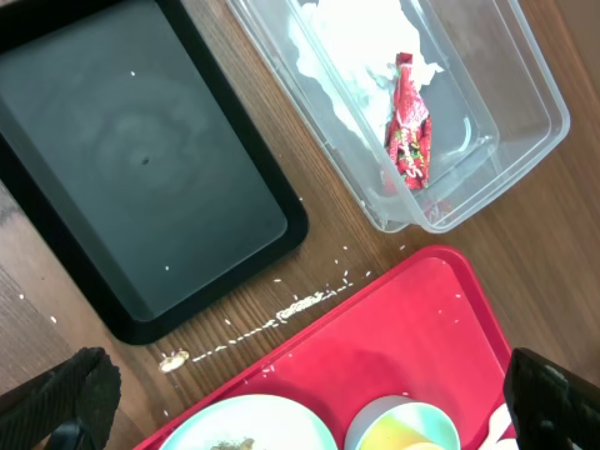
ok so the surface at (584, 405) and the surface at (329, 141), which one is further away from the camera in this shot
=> surface at (329, 141)
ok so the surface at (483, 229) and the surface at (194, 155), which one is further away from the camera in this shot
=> surface at (483, 229)
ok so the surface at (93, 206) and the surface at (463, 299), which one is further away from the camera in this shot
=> surface at (463, 299)
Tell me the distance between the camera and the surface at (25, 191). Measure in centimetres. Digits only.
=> 33.6
